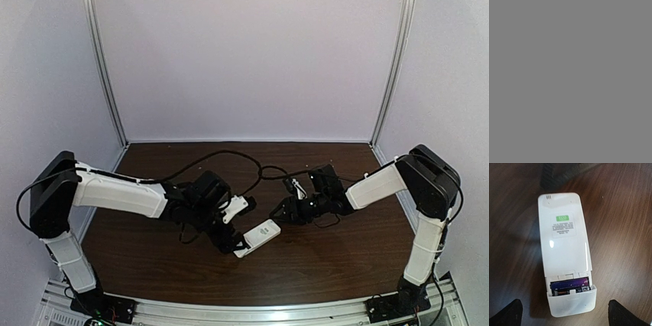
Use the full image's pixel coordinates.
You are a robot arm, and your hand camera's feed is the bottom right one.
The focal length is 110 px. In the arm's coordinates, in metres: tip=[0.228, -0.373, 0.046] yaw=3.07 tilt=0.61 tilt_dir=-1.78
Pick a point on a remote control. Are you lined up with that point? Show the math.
Remote control: at (564, 248)
Where the gripper would land, going straight down: (563, 301)
Error right in the image ≈ 0.001 m
Error up in the image ≈ 0.057 m
Image right, in the arm's axes = (cos(yaw), sin(yaw)) = (cos(3.07), sin(3.07)) = (-0.997, 0.072)
Image up, in the arm's axes = (-sin(yaw), cos(yaw)) = (-0.072, -0.997)
Move = error right × image right + error up × image up = 0.001 × (-0.997, 0.072) + 0.057 × (-0.072, -0.997) = (-0.005, -0.057) m
Target = tip + move = (0.228, -0.373) + (-0.005, -0.057) = (0.223, -0.430) m
Length of the move = √((-0.005)² + (-0.057)²) = 0.057 m
Lined up (within 0.02 m)? 0.057 ≥ 0.02, so no
